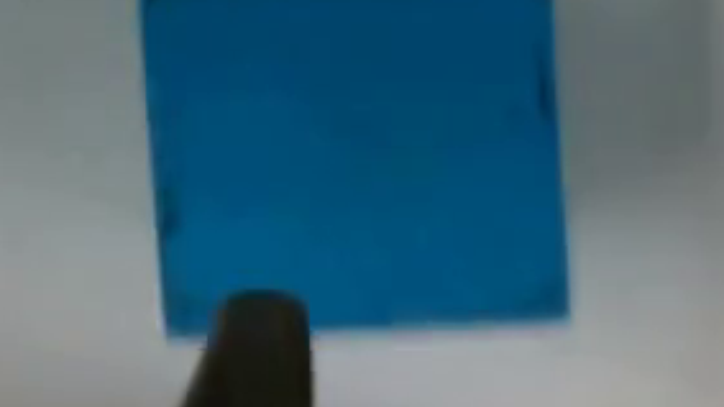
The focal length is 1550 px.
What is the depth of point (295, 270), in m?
0.196
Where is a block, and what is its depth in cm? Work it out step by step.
Location: (349, 126)
Opposite edges: (149, 143), (555, 118)
Span in pixels = √((555 - 149)² + (143 - 118)²) = 407 px
Physical span ≈ 5.1 cm
Distance = focal length · physical span / span in pixels = 1550 · 5.1 / 407 = 19.4 cm
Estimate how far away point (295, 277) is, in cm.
19.6
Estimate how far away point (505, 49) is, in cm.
19.5
